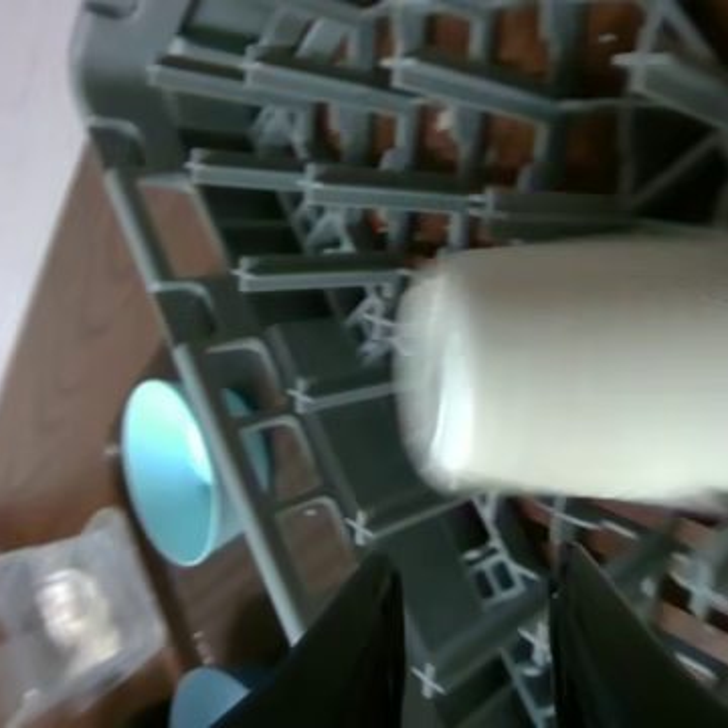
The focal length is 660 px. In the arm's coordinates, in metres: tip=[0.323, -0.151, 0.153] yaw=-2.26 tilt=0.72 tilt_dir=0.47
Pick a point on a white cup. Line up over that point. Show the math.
White cup: pixel (611, 365)
Where the gripper would land: (676, 466)
Gap right in the picture ≈ -0.011 m
Gap up in the picture ≈ 0.025 m
Picture right, in the arm's axes = (cos(yaw), sin(yaw)) = (cos(-2.26), sin(-2.26)) = (-0.636, -0.772)
Picture up, in the arm's axes = (-sin(yaw), cos(yaw)) = (0.772, -0.636)
Move = gap right × picture right + gap up × picture up = -0.011 × (-0.636, -0.772) + 0.025 × (0.772, -0.636) = (0.026, -0.007) m
Target = tip + move = (0.323, -0.151) + (0.026, -0.007) = (0.349, -0.158) m
Distance to move = √(0.026² + (-0.007)²) = 0.027 m
Already lined up (within 0.02 m)? 0.027 ≥ 0.02, so no
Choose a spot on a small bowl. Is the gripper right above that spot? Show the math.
Small bowl: pixel (168, 476)
Where the gripper would land: (676, 466)
Gap right in the picture ≈ -0.388 m
Gap up in the picture ≈ -0.106 m
Picture right, in the arm's axes = (cos(yaw), sin(yaw)) = (cos(-2.26), sin(-2.26)) = (-0.636, -0.772)
Picture up, in the arm's axes = (-sin(yaw), cos(yaw)) = (0.772, -0.636)
Move = gap right × picture right + gap up × picture up = -0.388 × (-0.636, -0.772) + (-0.106) × (0.772, -0.636) = (0.165, 0.367) m
Target = tip + move = (0.323, -0.151) + (0.165, 0.367) = (0.488, 0.216) m
Distance to move = √(0.165² + 0.367²) = 0.402 m
Lined up (within 0.02 m)? 0.402 ≥ 0.02, so no
